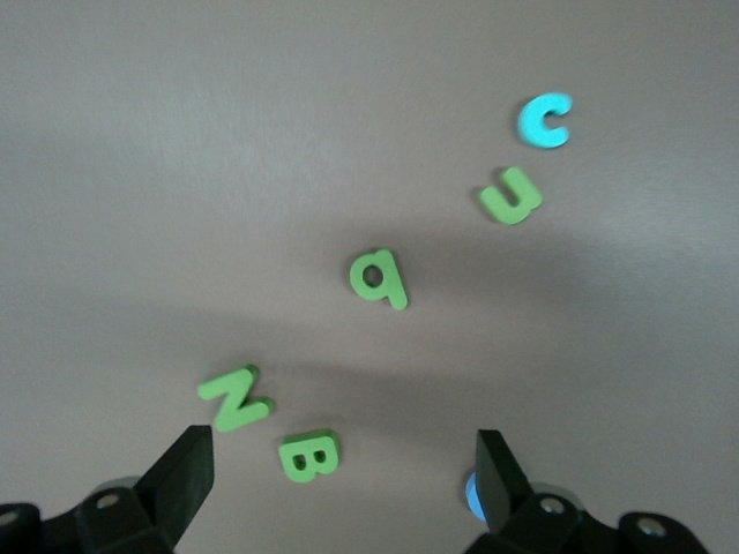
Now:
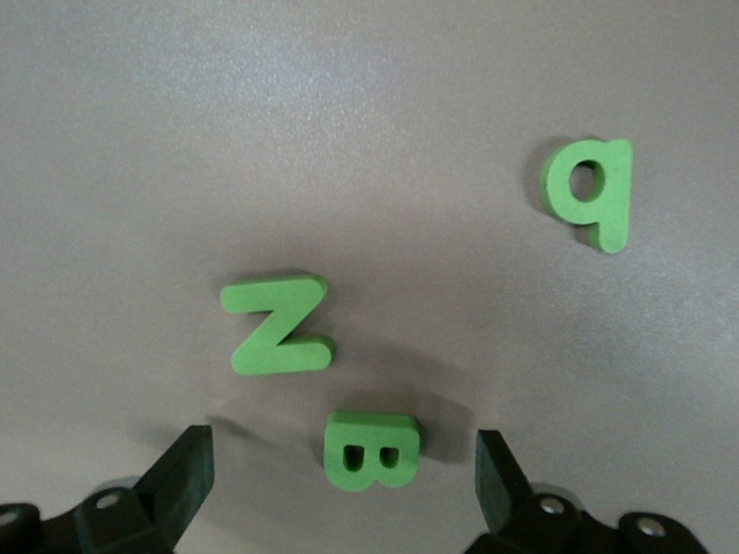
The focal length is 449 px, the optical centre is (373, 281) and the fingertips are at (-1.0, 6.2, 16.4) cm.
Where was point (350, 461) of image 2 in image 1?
[298, 464]
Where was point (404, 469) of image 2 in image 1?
[331, 461]
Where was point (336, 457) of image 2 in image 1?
[290, 464]
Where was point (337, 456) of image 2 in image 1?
[290, 463]
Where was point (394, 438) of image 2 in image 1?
[319, 444]
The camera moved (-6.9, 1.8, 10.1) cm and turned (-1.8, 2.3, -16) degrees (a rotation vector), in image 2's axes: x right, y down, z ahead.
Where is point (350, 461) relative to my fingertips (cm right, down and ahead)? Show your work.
Match in image 1: (298, 464)
Lens distortion: small
Without the rotation = (298, 464) rotated by (1.8, -2.3, 16) degrees = (235, 420)
Parallax in x = 235 - 350 = -115 px
Pixels from centre = 235 - 373 = -138 px
Depth = (focal length * move right - pixels from centre * move ahead) / parallax = (449 * (-6.9) - (-138) * 10.1) / (-115) = (-3098.1 - (-1393.8)) / (-115) = -1704.3 / (-115) = 14.8 cm
Right of the camera = (x - centre x) * depth / focal length = (350 - 373) * 14.8 / 449 = -0.8 cm
Down from the camera = (y - centre y) * depth / focal length = (461 - 281) * 14.8 / 449 = 5.9 cm
From the fingertips = (right, down, depth) - fingertips = (-0.8, 5.9, 14.8) - (-1.0, 6.2, 16.4) = (0.2, -0.3, -1.6) cm
Between the fingers? yes
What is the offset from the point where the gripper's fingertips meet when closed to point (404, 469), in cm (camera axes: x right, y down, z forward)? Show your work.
Match in image 1: (331, 461)
Lens distortion: small
Without the rotation = (331, 461) rotated by (1.8, -2.3, 16) degrees = (268, 425)
Parallax in x = 268 - 404 = -136 px
Pixels from centre = 268 - 373 = -105 px
Depth = (focal length * move right - pixels from centre * move ahead) / parallax = (449 * (-6.9) - (-105) * 10.1) / (-136) = (-3098.1 - (-1060.5)) / (-136) = -2037.6 / (-136) = 15.0 cm
Right of the camera = (x - centre x) * depth / focal length = (404 - 373) * 15.0 / 449 = 1.0 cm
Down from the camera = (y - centre y) * depth / focal length = (469 - 281) * 15.0 / 449 = 6.3 cm
From the fingertips = (right, down, depth) - fingertips = (1.0, 6.3, 15.0) - (-1.0, 6.2, 16.4) = (2.0, 0.1, -1.4) cm
Between the fingers? maybe
